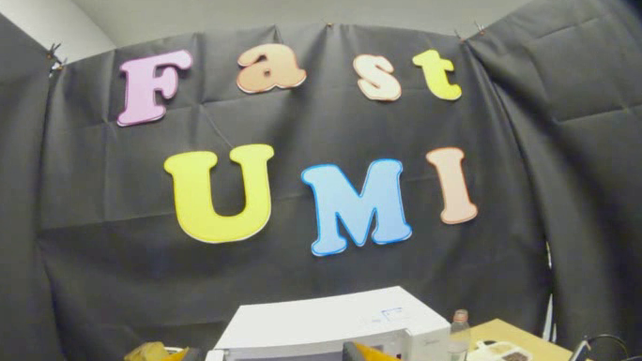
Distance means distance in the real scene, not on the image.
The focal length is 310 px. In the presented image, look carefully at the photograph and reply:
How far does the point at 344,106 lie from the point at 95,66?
42.52 inches

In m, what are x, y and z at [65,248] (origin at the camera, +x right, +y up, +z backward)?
(-0.817, -0.230, -0.683)

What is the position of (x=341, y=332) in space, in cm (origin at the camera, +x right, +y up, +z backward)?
(4.9, -31.6, -49.3)

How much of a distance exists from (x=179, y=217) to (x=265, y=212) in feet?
0.897

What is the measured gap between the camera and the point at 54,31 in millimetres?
1346

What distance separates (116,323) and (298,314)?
2.057ft

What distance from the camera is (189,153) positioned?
92.6 cm

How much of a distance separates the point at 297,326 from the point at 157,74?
3.771ft

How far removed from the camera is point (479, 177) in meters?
1.141

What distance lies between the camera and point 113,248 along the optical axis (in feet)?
2.469

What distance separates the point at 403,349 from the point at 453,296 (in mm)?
631

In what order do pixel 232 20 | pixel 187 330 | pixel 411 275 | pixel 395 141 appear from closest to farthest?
pixel 187 330 < pixel 411 275 < pixel 395 141 < pixel 232 20

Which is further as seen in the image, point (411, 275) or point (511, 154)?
point (511, 154)

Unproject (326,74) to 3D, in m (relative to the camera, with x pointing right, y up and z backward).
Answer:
(0.036, 0.484, -1.143)

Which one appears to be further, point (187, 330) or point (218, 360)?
point (187, 330)

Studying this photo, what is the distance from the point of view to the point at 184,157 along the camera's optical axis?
2.986 feet

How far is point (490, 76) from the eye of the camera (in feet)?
4.259

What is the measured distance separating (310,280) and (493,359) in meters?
0.656

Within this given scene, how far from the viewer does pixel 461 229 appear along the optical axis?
105.4 centimetres

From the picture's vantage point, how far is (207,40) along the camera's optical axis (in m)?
1.122

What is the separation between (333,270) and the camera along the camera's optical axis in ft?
3.092

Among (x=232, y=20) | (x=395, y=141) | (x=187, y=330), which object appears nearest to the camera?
(x=187, y=330)

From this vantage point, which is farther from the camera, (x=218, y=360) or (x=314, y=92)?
(x=314, y=92)
